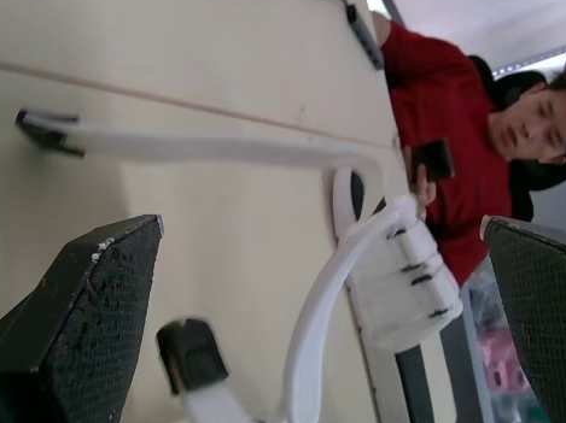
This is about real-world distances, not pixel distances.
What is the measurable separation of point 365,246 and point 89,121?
0.354 feet

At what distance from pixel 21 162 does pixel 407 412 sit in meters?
0.339

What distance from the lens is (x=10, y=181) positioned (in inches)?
5.40

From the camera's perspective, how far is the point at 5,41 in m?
0.144

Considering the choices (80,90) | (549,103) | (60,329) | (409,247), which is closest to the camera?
(60,329)

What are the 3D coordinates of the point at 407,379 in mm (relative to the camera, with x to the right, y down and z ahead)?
(98, 133, 379)

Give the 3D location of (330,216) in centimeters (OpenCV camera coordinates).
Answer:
(3.7, 0.4, 37.5)

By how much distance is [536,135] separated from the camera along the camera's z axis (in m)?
1.040

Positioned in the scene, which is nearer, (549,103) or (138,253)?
(138,253)

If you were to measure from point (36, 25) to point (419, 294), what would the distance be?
1.017 ft

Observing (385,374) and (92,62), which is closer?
(92,62)

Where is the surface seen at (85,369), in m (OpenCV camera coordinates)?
(-0.028, 0.022, 0.066)

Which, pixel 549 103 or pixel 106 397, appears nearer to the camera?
pixel 106 397

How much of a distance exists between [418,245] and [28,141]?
289mm

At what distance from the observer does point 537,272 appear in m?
0.082

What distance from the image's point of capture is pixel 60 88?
160mm

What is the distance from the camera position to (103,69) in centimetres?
18.0

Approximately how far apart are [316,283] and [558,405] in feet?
0.213

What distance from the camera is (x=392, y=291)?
37.1cm

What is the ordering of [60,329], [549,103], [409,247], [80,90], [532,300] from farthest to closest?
[549,103] → [409,247] → [80,90] → [532,300] → [60,329]

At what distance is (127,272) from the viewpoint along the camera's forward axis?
83 mm

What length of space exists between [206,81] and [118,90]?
6.9cm

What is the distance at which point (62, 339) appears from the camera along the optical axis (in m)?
0.060
